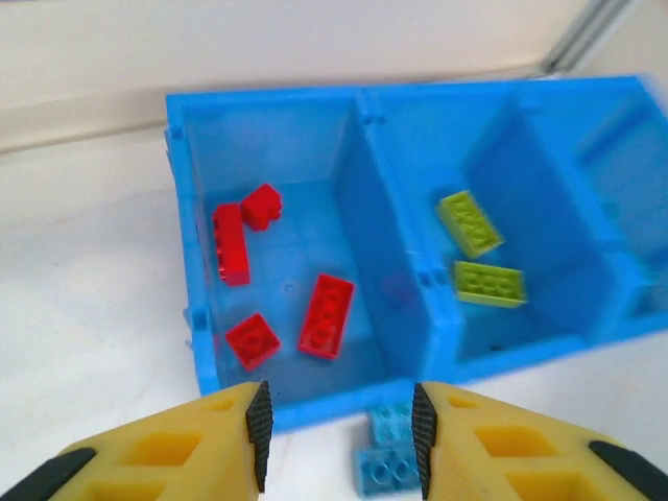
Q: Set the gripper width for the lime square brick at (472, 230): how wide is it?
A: 38 mm
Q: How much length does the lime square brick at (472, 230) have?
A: 66 mm
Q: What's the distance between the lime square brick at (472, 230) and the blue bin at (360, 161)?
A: 143 mm
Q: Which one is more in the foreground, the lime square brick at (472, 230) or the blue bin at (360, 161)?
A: the blue bin
